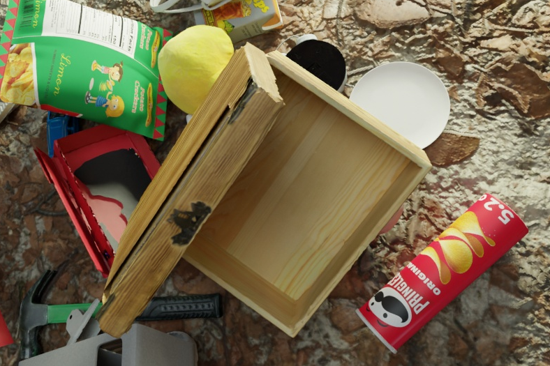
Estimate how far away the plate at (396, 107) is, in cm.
88.9
